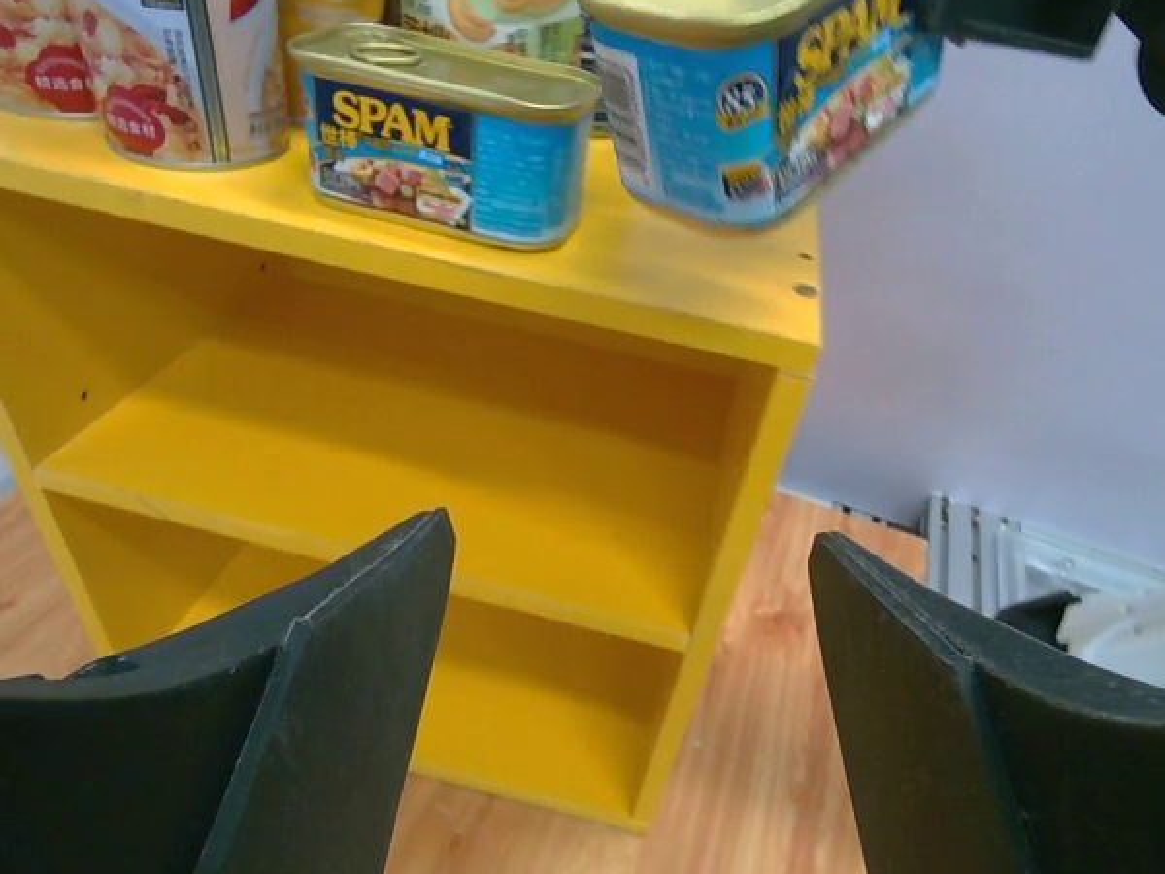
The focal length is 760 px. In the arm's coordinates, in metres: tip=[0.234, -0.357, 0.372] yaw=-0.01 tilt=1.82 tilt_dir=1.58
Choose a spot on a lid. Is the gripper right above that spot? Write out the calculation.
Lid: at (441, 70)
Spot straight below the gripper: below the image
Offset right in the image ≈ -0.072 m
Offset up in the image ≈ 0.163 m
Image right, in the arm's axes = (cos(yaw), sin(yaw)) = (cos(-0.01), sin(-0.01)) = (1.000, -0.010)
Image up, in the arm's axes = (-sin(yaw), cos(yaw)) = (0.010, 1.000)
Move = offset right × image right + offset up × image up = -0.072 × (1.000, -0.010) + 0.163 × (0.010, 1.000) = (-0.070, 0.164) m
New position = tip + move = (0.234, -0.357) + (-0.070, 0.164) = (0.164, -0.193) m
Distance to move = √((-0.070)² + 0.164²) = 0.178 m
Lined up (within 0.02 m)? 0.178 ≥ 0.02, so no
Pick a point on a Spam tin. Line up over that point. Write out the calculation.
Spam tin: at (433, 133)
Spot straight below the gripper: below the image
Offset right in the image ≈ -0.070 m
Offset up in the image ≈ 0.144 m
Image right, in the arm's axes = (cos(yaw), sin(yaw)) = (cos(-0.01), sin(-0.01)) = (1.000, -0.010)
Image up, in the arm's axes = (-sin(yaw), cos(yaw)) = (0.010, 1.000)
Move = offset right × image right + offset up × image up = -0.070 × (1.000, -0.010) + 0.144 × (0.010, 1.000) = (-0.069, 0.145) m
New position = tip + move = (0.234, -0.357) + (-0.069, 0.145) = (0.165, -0.212) m
Distance to move = √((-0.069)² + 0.145²) = 0.161 m
Already lined up (within 0.02 m)? 0.161 ≥ 0.02, so no
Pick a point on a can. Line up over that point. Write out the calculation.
Can: at (183, 49)
Spot straight below the gripper: below the image
Offset right in the image ≈ -0.159 m
Offset up in the image ≈ 0.167 m
Image right, in the arm's axes = (cos(yaw), sin(yaw)) = (cos(-0.01), sin(-0.01)) = (1.000, -0.010)
Image up, in the arm's axes = (-sin(yaw), cos(yaw)) = (0.010, 1.000)
Move = offset right × image right + offset up × image up = -0.159 × (1.000, -0.010) + 0.167 × (0.010, 1.000) = (-0.157, 0.169) m
New position = tip + move = (0.234, -0.357) + (-0.157, 0.169) = (0.077, -0.188) m
Distance to move = √((-0.157)² + 0.169²) = 0.231 m
Already lined up (within 0.02 m)? 0.231 ≥ 0.02, so no
